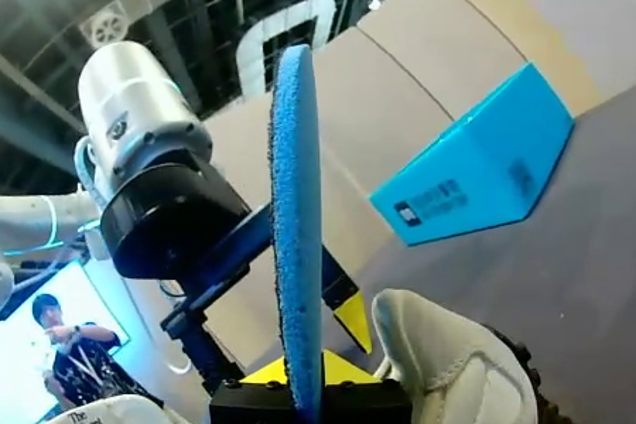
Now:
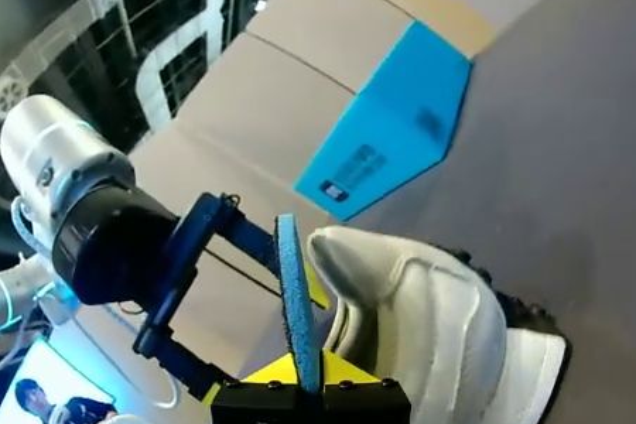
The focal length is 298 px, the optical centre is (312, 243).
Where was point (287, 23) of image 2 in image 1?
[399, 29]
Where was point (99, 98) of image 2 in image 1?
[198, 53]
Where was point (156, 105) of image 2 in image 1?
[253, 74]
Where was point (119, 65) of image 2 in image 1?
[224, 27]
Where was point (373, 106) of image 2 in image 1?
[471, 144]
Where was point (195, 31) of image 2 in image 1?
[306, 14]
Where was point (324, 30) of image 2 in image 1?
[434, 46]
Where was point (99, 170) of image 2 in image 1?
[174, 138]
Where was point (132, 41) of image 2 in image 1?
[241, 7]
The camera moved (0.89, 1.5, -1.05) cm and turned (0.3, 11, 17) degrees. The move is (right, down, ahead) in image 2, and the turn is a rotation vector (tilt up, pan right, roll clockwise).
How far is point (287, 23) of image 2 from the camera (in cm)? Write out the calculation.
Match in image 1: (399, 29)
Lens distortion: too large to triangulate
Depth by eye ~ 166.5 cm
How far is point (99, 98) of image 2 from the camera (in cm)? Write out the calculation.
Match in image 1: (198, 53)
Lens distortion: too large to triangulate
Depth by eye ~ 374.6 cm
